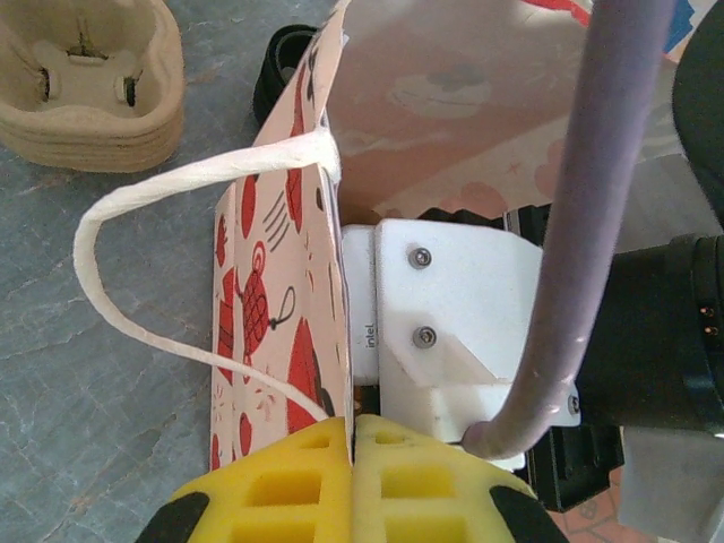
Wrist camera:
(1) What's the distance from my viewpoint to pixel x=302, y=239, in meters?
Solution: about 0.119 m
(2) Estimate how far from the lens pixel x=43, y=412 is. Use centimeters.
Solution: about 27.1 cm
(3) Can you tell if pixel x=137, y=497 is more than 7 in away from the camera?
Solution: yes
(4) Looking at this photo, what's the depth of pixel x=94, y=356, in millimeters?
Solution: about 288 mm
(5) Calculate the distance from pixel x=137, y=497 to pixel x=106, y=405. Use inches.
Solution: about 2.4 in
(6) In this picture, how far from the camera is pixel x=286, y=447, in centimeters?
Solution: about 7.5 cm
